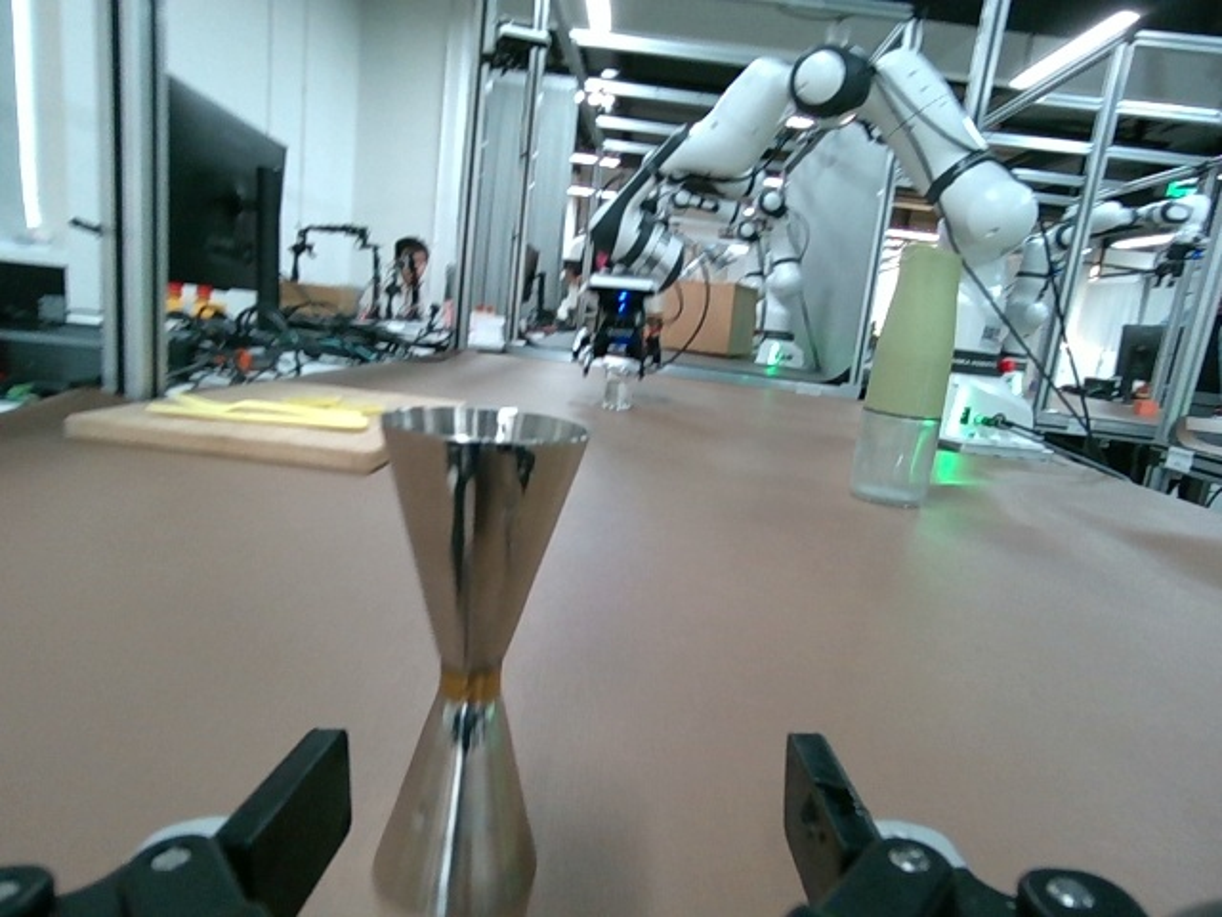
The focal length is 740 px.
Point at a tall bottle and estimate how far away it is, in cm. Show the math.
Pixel: (905, 396)
Endpoints: (873, 367), (948, 382)
Size in pixels = sqrt((948 - 873)^2 + (382 - 367)^2) = 76 px
Actual size ≈ 6.6 cm
Depth = focal length * actual size / size in pixels = 740 * 6.6 / 76 = 64.3 cm
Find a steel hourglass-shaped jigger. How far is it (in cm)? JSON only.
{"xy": [482, 472], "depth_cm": 15.1}
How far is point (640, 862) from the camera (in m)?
0.20
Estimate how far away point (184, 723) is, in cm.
23.2
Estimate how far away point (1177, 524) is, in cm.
75.3
